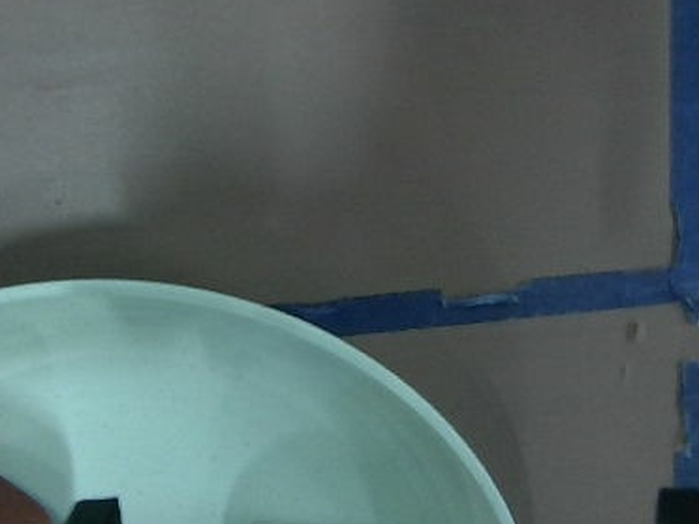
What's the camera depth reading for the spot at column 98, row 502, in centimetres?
About 14.2 cm from the camera.
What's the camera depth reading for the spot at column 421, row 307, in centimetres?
About 21.5 cm from the camera.
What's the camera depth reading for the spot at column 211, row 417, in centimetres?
About 21.4 cm from the camera.
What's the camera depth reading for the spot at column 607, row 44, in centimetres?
About 20.0 cm from the camera.
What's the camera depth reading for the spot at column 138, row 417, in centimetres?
About 21.2 cm from the camera.
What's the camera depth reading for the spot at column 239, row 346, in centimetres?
About 20.3 cm from the camera.
